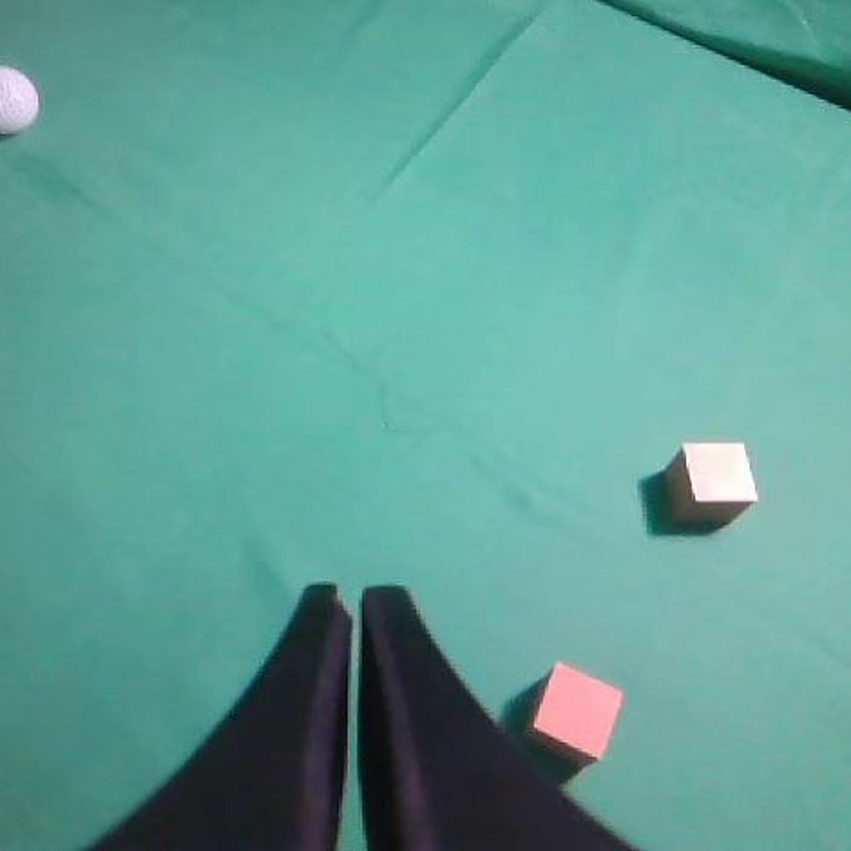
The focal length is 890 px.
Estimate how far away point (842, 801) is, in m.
0.383
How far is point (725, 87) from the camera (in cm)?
61.1
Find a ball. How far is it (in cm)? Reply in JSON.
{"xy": [4, 98], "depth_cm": 57.3}
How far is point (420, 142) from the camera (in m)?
0.588
